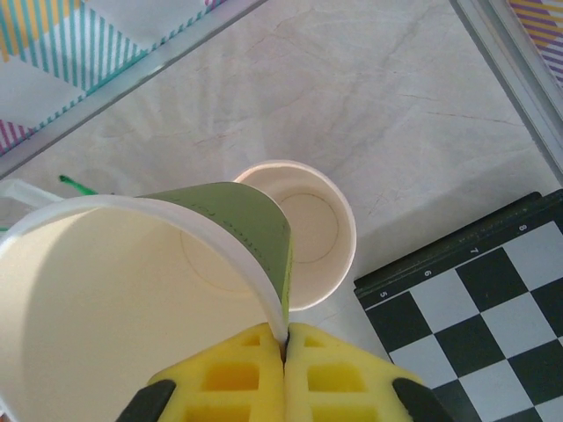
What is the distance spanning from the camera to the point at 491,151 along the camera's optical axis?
310 mm

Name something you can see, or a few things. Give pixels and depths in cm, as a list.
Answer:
- lidless green cup (132, 289): 13.9 cm

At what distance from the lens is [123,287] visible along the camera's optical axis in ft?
0.445

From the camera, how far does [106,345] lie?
12.5 centimetres

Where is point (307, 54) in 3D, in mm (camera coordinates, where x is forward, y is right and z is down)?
(346, 30, -158)

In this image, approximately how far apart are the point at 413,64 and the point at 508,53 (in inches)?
3.46

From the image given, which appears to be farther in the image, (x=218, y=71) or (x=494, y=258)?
(x=218, y=71)

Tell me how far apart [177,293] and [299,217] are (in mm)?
135

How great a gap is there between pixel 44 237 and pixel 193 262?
7.5 centimetres

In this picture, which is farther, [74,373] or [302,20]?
[302,20]

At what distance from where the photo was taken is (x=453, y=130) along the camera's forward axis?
31.7 cm

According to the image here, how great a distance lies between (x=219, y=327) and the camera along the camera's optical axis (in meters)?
0.148

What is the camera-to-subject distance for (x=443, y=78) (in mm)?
319

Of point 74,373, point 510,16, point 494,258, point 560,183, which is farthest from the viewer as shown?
point 510,16

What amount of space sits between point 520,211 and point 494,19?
193 millimetres

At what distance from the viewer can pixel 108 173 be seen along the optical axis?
0.392 meters

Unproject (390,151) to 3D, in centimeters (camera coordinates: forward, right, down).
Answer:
(32.9, 10.7, -5.8)

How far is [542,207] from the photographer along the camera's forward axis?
26.4 cm
